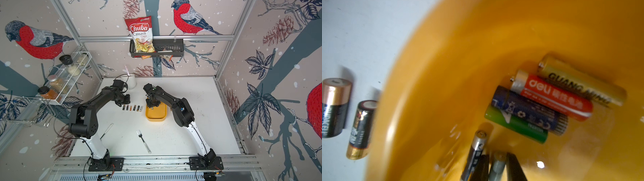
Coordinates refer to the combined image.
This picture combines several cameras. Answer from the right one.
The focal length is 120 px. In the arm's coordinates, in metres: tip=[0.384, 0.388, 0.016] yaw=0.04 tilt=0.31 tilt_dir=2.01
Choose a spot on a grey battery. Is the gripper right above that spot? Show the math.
Grey battery: at (496, 169)
Where the gripper would land: (496, 161)
Error right in the picture ≈ 0.001 m
Error up in the picture ≈ -0.003 m
Picture right, in the arm's axes = (cos(yaw), sin(yaw)) = (cos(0.04), sin(0.04)) = (0.999, 0.040)
Picture up, in the arm's axes = (-sin(yaw), cos(yaw)) = (-0.040, 0.999)
Move = error right × picture right + error up × picture up = 0.001 × (0.999, 0.040) + (-0.003) × (-0.040, 0.999) = (0.001, -0.003) m
Goal = tip + move = (0.384, 0.388) + (0.001, -0.003) = (0.385, 0.385) m
Length of the move = √(0.001² + (-0.003)²) = 0.003 m
Lined up (within 0.02 m)? 0.003 < 0.02, so yes
